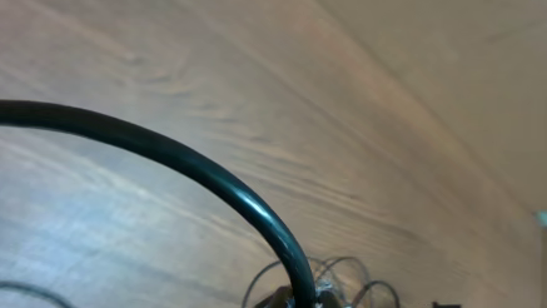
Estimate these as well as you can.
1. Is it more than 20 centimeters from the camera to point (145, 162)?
Yep.
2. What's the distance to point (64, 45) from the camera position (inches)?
Around 15.6 inches.
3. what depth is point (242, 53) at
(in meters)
Around 0.523 meters.
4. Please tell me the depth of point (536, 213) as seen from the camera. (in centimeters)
Around 104.9 centimeters.
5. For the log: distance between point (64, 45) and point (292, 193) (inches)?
Around 11.8 inches.
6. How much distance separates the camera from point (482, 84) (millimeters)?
Around 681 millimeters.
